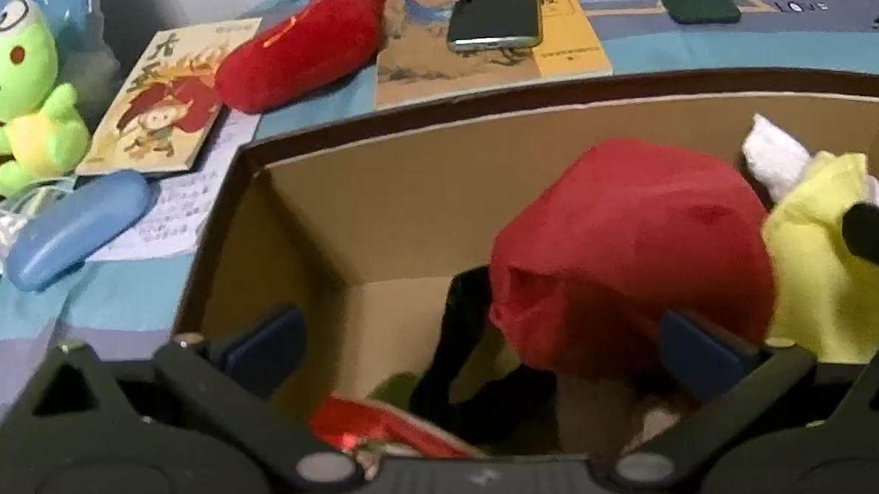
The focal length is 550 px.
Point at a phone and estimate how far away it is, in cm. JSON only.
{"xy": [494, 2], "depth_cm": 45.3}
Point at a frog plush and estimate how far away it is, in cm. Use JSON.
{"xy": [21, 99], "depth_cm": 34.8}
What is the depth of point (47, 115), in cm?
37.0
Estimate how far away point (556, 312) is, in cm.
17.7
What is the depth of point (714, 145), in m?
0.231
